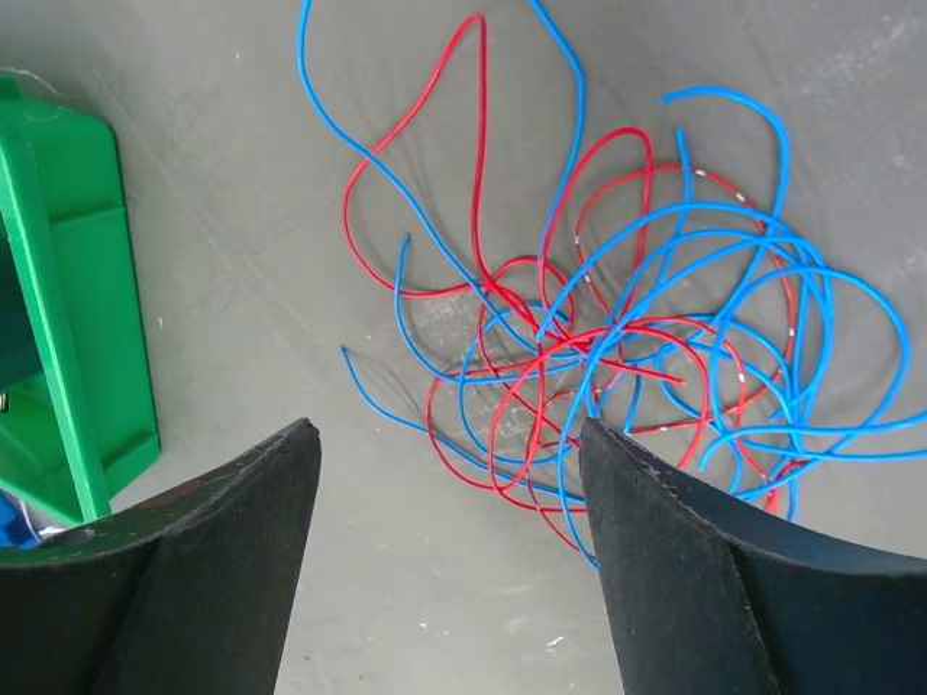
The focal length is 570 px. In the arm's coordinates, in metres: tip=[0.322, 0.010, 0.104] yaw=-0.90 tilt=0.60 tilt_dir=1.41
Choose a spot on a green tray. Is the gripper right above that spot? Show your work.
Green tray: pixel (78, 430)
Spot straight below the gripper: (545, 315)
Offset right in the picture: about -0.226 m
Offset up in the picture: about -0.082 m
Picture right, in the arm's axes = (cos(yaw), sin(yaw)) = (cos(-0.90), sin(-0.90)) = (0.622, -0.783)
Picture up, in the arm's axes = (-sin(yaw), cos(yaw)) = (0.783, 0.622)
Move = offset right * picture right + offset up * picture up = -0.226 * (0.622, -0.783) + (-0.082) * (0.783, 0.622) = (-0.205, 0.126) m
New position = tip + move = (0.322, 0.010) + (-0.205, 0.126) = (0.117, 0.136) m
Length of the move = sqrt((-0.205)^2 + 0.126^2) = 0.241 m
Lined up (within 0.02 m)? 0.241 >= 0.02, so no
